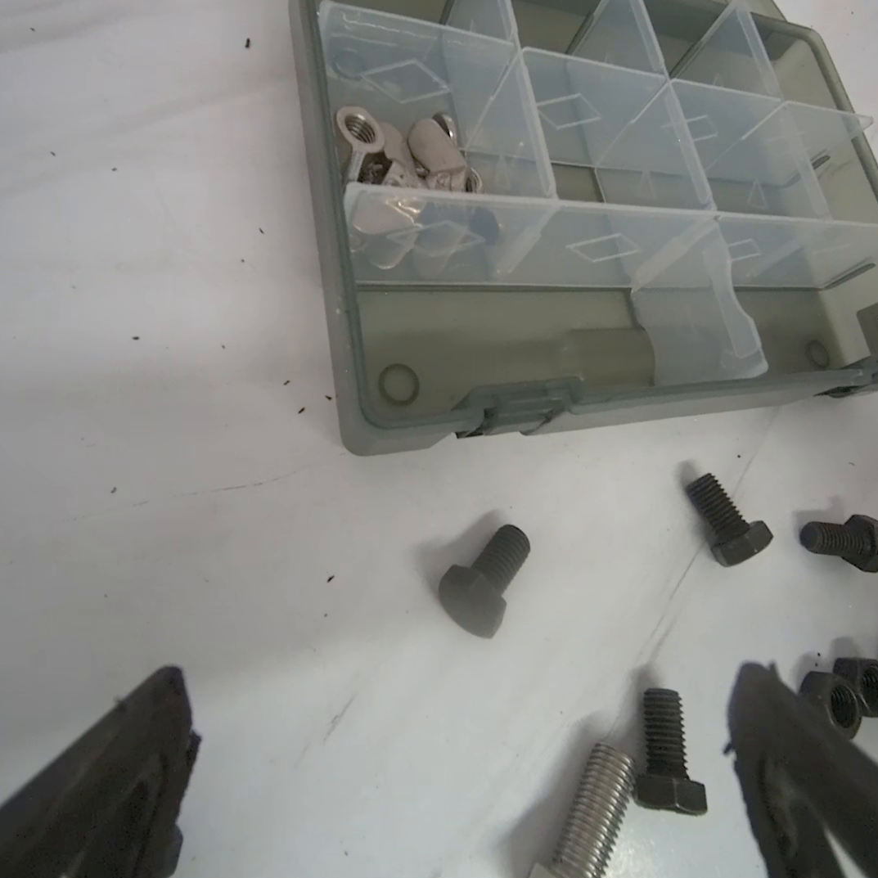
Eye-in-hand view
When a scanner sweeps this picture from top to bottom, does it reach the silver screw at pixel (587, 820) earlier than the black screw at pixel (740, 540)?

no

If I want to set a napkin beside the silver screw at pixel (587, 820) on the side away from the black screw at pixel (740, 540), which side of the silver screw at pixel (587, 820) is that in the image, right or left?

left

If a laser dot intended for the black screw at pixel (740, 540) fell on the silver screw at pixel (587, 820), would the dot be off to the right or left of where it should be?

left

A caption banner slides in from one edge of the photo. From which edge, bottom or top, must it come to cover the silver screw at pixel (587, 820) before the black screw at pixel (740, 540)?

bottom

